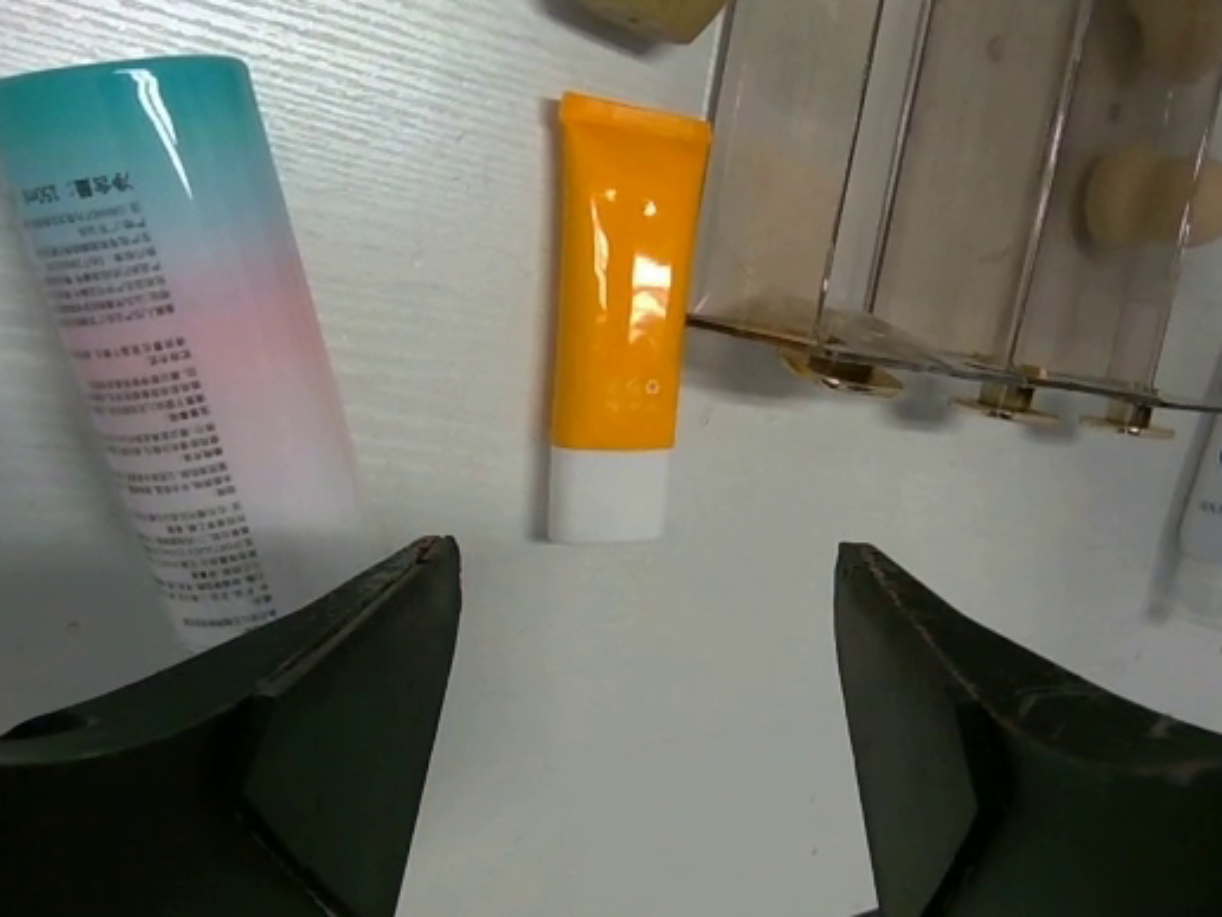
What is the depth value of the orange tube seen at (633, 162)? 0.240 metres
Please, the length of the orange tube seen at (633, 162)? 0.113 metres
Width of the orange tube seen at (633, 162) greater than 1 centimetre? Yep
